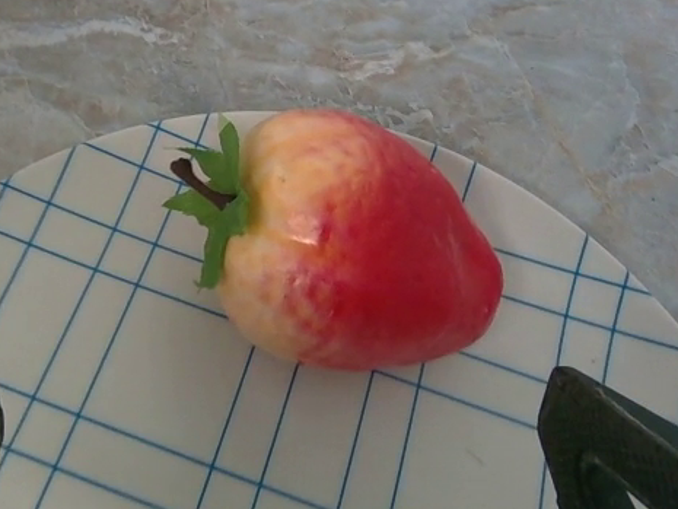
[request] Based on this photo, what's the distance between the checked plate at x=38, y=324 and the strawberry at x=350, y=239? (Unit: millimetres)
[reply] 89 millimetres
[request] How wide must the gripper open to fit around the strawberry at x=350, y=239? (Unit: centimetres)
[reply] 7.4 centimetres
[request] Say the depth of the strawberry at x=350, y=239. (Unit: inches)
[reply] 4.4 inches
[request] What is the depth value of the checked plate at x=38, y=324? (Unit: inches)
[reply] 5.9 inches
